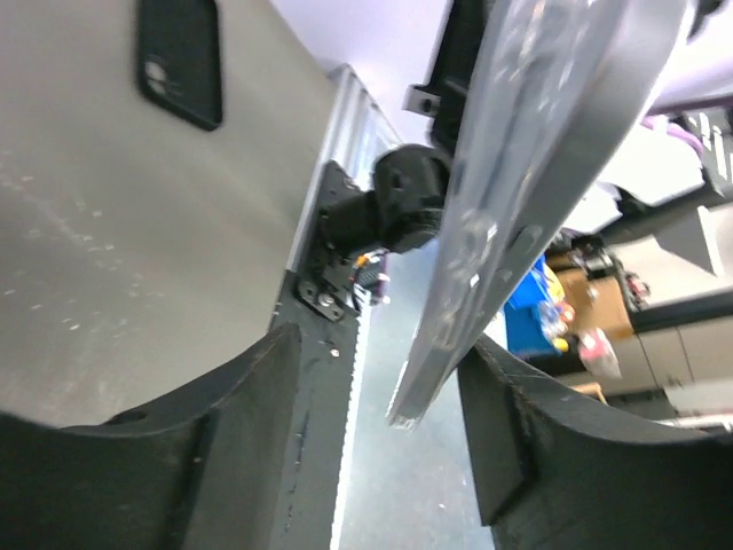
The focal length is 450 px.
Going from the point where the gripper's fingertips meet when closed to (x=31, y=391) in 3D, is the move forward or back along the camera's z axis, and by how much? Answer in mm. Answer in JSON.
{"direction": "forward", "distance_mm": 79}

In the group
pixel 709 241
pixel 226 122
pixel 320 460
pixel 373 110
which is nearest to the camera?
pixel 320 460

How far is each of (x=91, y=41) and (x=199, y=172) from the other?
0.371 feet

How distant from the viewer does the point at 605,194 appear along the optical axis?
0.454 meters

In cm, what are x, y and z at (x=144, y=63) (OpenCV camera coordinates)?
(-17.5, -16.3, 34.1)

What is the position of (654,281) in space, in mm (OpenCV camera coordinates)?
(2780, 55, 4370)

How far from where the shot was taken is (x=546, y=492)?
0.068m

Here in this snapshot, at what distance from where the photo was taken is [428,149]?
421mm

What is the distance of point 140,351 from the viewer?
0.283 metres

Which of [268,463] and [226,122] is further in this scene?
[226,122]

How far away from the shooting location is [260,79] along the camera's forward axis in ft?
1.555

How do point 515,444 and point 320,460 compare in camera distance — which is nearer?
point 515,444

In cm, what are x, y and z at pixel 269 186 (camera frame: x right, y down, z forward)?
(-10.0, -8.8, 43.8)

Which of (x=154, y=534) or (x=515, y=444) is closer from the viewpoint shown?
(x=154, y=534)

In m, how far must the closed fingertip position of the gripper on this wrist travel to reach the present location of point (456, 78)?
0.122

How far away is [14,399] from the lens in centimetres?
22.2

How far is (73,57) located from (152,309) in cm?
18.0

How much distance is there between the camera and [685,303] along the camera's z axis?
4046mm

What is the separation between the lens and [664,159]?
38.9 cm

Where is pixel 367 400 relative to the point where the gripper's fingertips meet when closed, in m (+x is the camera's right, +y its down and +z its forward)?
(-0.007, 0.111, 0.319)

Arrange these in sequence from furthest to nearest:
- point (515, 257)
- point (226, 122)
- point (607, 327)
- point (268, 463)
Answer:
point (607, 327) > point (226, 122) > point (268, 463) > point (515, 257)

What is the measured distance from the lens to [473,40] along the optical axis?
188 mm

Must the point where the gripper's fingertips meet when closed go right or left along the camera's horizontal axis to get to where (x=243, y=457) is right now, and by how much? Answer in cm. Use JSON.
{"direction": "left", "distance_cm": 2.7}

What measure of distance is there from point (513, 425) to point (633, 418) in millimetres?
21

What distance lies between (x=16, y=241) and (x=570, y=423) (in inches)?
11.33

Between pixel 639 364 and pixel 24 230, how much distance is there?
489.1 centimetres

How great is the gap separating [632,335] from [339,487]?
14.143 ft
